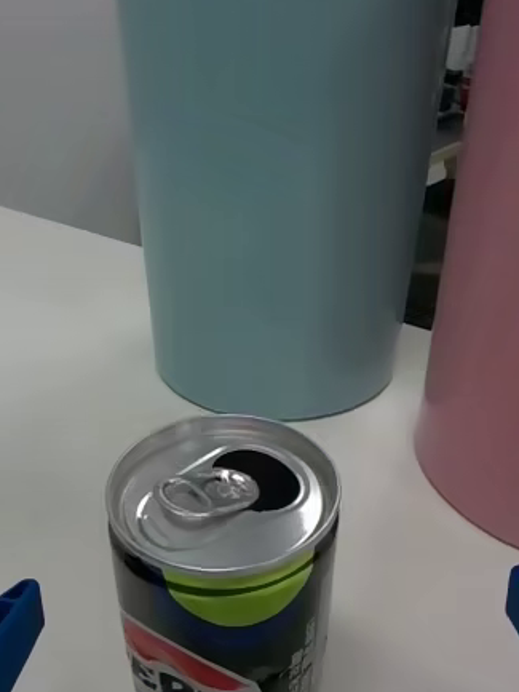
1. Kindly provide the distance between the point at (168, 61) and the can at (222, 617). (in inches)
About 8.6 inches.
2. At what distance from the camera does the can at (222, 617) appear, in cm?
About 12.2 centimetres.
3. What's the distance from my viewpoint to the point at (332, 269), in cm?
About 29.5 centimetres.
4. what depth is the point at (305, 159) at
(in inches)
About 10.5 inches.
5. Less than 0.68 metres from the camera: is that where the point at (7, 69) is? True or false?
False.
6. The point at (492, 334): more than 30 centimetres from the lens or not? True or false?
False.
